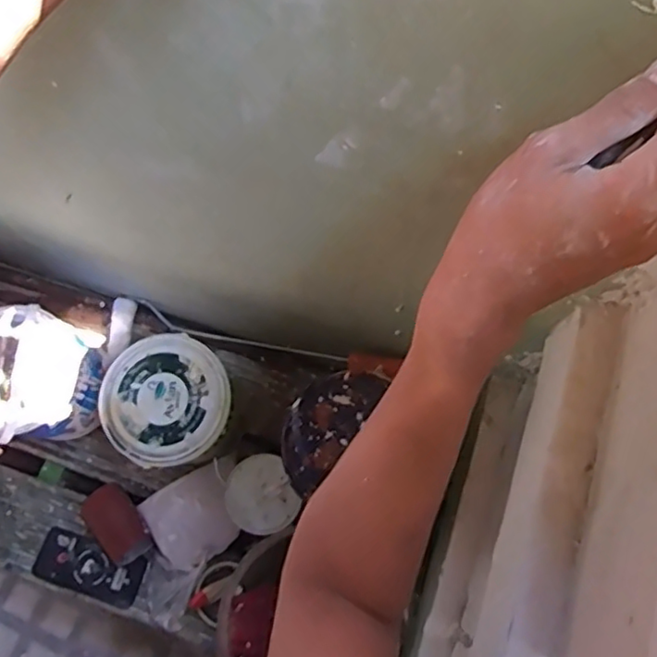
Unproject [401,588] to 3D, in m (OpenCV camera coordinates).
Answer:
(0.044, 0.158, 0.378)

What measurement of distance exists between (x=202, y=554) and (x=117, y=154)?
588mm

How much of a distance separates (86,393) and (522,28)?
793mm

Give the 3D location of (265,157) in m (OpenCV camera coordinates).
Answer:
(-0.053, -0.142, 0.517)

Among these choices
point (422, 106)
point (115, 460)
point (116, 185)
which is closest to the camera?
point (422, 106)

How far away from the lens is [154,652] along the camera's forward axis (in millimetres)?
1373

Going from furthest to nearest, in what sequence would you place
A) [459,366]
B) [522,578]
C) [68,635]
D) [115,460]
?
[68,635] > [115,460] > [522,578] > [459,366]

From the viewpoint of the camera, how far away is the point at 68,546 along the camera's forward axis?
3.160ft

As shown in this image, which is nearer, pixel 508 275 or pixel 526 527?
pixel 508 275

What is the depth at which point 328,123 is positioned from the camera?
445 millimetres

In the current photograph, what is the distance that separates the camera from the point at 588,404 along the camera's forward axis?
506 millimetres

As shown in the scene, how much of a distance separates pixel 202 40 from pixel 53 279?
2.401 feet

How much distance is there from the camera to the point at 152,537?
36.66 inches

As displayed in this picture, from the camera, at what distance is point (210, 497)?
2.988 feet

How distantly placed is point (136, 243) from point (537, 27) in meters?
0.633

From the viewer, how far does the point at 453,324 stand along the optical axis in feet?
0.972

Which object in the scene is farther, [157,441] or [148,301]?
[148,301]

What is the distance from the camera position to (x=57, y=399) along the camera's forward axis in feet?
2.855

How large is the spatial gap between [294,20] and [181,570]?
787 mm

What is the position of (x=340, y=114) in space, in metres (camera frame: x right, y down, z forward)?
(0.009, -0.149, 0.433)

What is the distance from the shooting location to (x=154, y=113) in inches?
20.49

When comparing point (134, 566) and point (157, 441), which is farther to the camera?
point (134, 566)

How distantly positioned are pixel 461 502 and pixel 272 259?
0.380 metres
